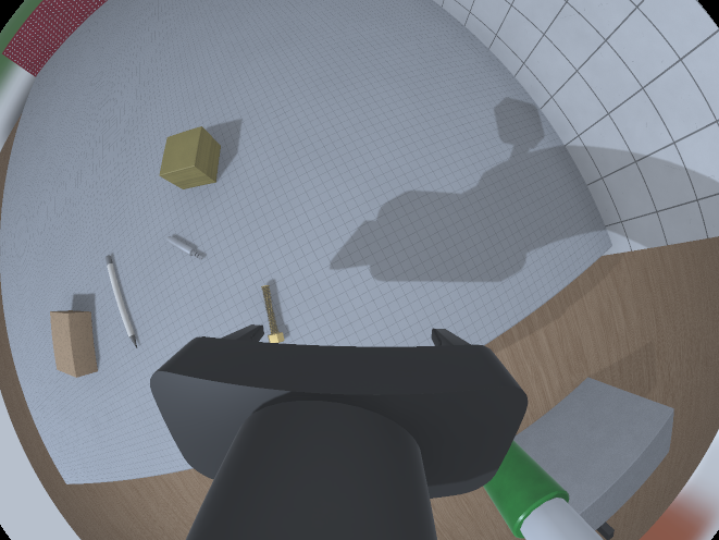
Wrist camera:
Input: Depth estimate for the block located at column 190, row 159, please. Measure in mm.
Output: From where the picture was taken, the block located at column 190, row 159 is about 195 millimetres away.
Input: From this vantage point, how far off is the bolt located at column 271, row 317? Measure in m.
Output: Looking through the camera, the bolt located at column 271, row 317 is about 0.219 metres away.
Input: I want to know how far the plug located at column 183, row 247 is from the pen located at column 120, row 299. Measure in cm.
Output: As the crow flies, the plug located at column 183, row 247 to the pen located at column 120, row 299 is 11.5 centimetres.
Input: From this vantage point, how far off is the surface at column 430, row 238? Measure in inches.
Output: The surface at column 430, row 238 lies at roughly 9.1 inches from the camera.
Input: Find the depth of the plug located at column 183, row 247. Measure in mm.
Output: The plug located at column 183, row 247 lies at roughly 225 millimetres from the camera.
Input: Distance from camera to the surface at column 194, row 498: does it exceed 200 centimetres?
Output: no
